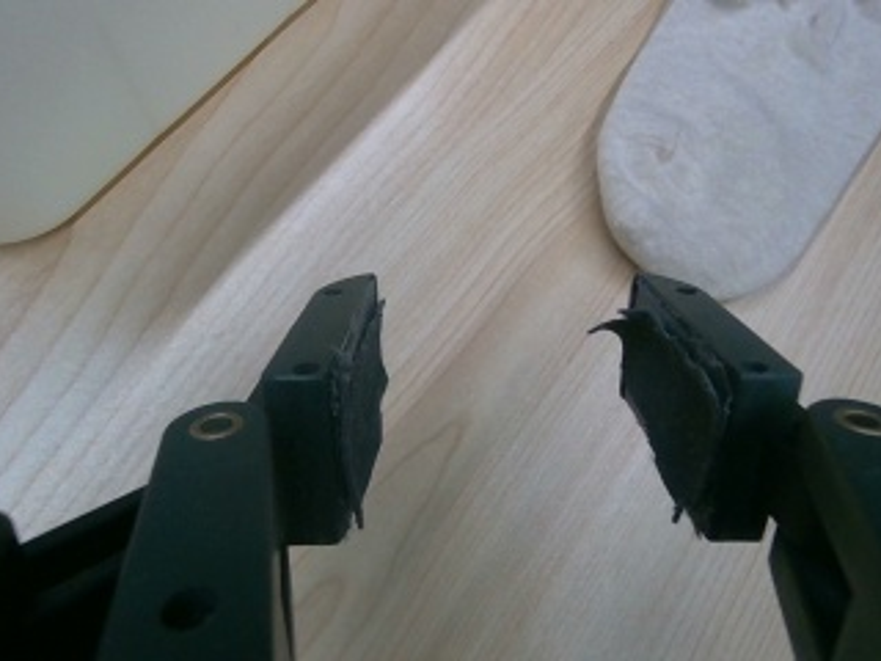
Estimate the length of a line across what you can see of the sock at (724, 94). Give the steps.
True span ≈ 8.2 cm
Edge pixels: (644, 44), (852, 174)
Span in the image = √((852 − 644)² + (174 − 44)²) = 245 px
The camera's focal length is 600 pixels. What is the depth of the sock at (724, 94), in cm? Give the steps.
Distance = focal length × true span ÷ span in the image = 600 × 8.2 ÷ 245 = 20.1 cm
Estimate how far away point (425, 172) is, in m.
0.18
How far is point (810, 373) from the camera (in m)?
0.17
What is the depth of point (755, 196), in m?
0.19
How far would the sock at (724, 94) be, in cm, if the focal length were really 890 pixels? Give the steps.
Distance = focal length × true span ÷ span in the image = 890 × 8.2 ÷ 245 = 29.8 cm
